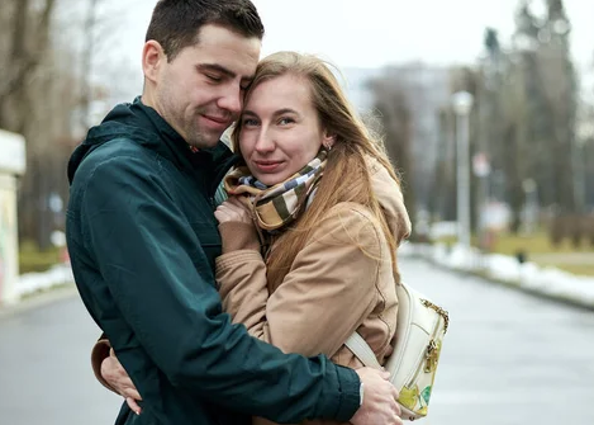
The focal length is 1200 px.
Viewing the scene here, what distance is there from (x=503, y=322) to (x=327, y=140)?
17.2 metres

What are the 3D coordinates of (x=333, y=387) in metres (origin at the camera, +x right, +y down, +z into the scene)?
(0.08, 0.40, 2.78)

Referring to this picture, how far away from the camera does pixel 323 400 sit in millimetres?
2762

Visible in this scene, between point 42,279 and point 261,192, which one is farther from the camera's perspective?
point 42,279

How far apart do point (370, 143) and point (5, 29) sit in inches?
1549

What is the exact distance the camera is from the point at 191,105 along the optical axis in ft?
9.67

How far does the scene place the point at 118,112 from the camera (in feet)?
9.88

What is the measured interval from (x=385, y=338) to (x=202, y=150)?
66 centimetres

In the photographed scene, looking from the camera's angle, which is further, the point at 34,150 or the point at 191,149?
the point at 34,150

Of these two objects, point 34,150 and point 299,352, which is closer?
point 299,352

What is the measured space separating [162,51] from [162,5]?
0.11 metres

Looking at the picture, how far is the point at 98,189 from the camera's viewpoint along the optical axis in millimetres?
2689

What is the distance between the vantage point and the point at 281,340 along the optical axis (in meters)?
2.80

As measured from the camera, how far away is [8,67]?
37.3 m

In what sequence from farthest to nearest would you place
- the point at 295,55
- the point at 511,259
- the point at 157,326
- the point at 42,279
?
the point at 511,259 → the point at 42,279 → the point at 295,55 → the point at 157,326

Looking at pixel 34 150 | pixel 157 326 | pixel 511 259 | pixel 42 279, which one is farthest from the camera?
pixel 34 150

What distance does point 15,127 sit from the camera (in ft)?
138

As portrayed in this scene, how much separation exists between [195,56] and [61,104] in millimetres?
60044

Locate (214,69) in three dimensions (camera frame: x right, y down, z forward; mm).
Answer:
(-201, -350, 2932)

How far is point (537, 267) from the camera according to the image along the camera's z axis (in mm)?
35922

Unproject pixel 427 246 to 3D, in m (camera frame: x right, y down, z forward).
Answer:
(6.52, 1.71, 59.89)

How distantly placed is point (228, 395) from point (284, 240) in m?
0.49

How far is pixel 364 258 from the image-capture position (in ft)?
9.47
